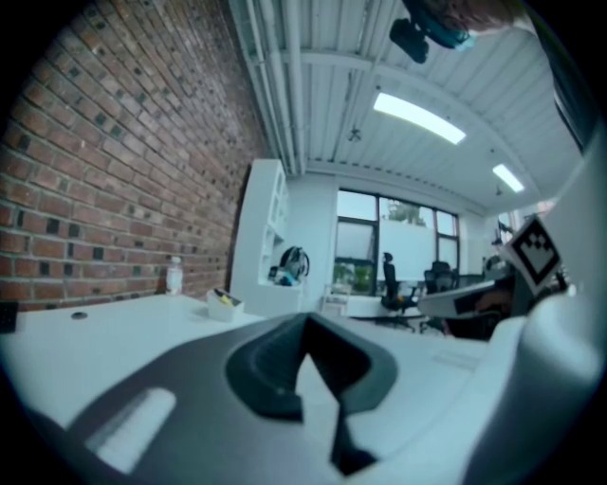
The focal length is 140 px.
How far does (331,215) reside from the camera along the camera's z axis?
8.249 ft

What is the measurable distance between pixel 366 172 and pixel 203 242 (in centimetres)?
292.2

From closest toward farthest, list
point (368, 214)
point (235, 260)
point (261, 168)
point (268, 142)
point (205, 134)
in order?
point (205, 134)
point (235, 260)
point (261, 168)
point (268, 142)
point (368, 214)

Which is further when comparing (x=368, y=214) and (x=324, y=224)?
(x=368, y=214)

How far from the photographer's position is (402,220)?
110.02 inches

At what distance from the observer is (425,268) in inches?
105.44

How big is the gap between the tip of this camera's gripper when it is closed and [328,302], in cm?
216.1

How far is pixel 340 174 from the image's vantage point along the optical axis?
2569 millimetres

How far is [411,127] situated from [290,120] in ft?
5.612

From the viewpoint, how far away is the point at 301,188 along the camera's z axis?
2.542m

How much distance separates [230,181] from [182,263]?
0.726 meters

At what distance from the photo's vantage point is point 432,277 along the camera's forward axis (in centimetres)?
172.4

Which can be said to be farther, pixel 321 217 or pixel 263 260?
pixel 321 217

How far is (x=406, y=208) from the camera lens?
2.833 m

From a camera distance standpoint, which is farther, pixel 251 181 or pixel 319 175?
pixel 319 175

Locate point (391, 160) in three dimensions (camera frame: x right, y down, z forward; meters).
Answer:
(1.620, -1.562, 2.217)

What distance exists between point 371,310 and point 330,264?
109.2 cm

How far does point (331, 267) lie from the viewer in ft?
7.788

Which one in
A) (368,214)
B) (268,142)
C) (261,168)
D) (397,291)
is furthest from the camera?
(368,214)

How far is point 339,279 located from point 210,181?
8.035 ft

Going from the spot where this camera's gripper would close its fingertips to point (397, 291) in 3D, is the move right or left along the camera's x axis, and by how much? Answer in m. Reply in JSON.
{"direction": "right", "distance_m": 1.391}

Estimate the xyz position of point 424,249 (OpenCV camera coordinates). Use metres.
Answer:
(2.757, 0.137, 2.731)

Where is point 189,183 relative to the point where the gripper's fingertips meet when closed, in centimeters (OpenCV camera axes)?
(-63.3, -38.2, 50.7)

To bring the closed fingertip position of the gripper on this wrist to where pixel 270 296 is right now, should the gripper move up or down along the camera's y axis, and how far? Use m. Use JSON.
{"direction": "down", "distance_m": 0.370}

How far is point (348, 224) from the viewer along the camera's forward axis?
107.90 inches

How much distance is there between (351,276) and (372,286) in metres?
0.499

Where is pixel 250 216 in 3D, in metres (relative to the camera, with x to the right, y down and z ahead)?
(-0.459, -0.233, 1.166)
